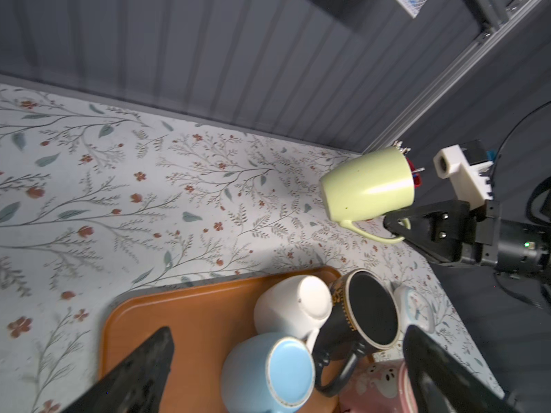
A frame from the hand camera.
Depth to the point at (16, 25), please. -> 34.9 cm
Depth to the point at (358, 375), please. -> 33.3 cm
Depth to the point at (383, 260), please. -> 56.9 cm
Depth to the point at (381, 270), please. -> 54.6 cm
Depth to the point at (211, 97), please. -> 51.9 cm
Depth to the point at (531, 173), please. -> 50.7 cm
Estimate the distance from the camera to the point at (385, 378). -> 29.2 cm
I need the actual distance from the point at (358, 375) to the point at (16, 25), not the on-screen one. -> 67.7 cm
